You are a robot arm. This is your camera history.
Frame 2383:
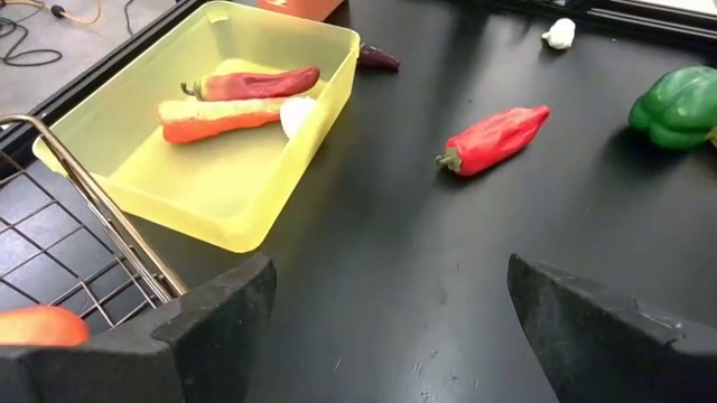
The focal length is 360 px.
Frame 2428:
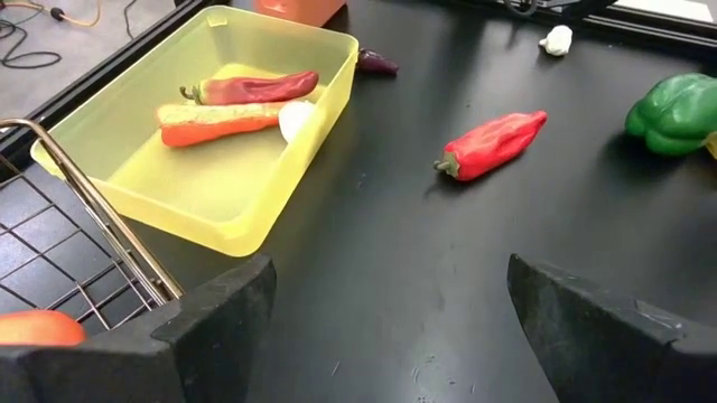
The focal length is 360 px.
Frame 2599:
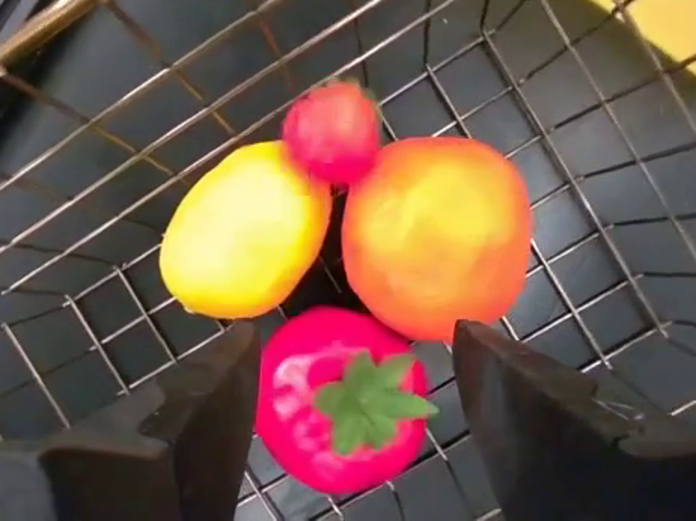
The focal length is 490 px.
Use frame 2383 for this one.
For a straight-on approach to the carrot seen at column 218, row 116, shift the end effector 15.2 cm left and 1.5 cm up.
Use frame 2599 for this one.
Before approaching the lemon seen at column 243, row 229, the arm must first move 3.6 cm left and 0.4 cm up.
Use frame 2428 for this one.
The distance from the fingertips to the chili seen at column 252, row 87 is 33.3 cm.
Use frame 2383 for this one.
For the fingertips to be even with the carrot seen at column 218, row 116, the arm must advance 26.8 cm.
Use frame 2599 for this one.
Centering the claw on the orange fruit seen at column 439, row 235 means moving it 3.0 cm right and 0.8 cm up.
